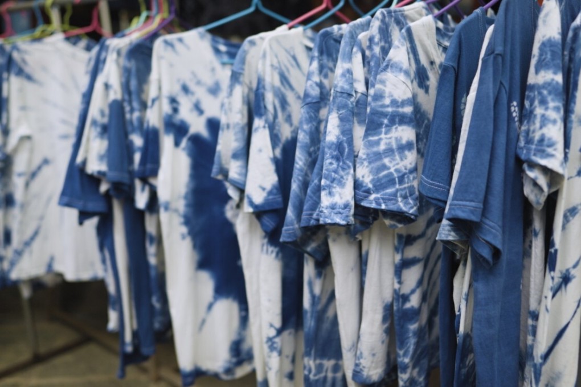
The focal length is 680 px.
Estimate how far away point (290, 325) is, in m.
1.209
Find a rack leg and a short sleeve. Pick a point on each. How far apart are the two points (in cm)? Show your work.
Rack leg: at (29, 318), depth: about 183.9 cm
Short sleeve: at (389, 145), depth: about 98.8 cm
Gap across the image: about 94.0 cm
Depth gap = 183.9 - 98.8 = 85.1 cm
Distance = sqrt(gap across the image^2 + depth gap^2) = sqrt(94.0^2 + 85.1^2) = 126.8 cm
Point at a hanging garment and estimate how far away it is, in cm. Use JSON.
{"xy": [113, 185], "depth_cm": 128.9}
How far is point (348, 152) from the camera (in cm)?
100.9
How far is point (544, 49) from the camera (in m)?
0.904
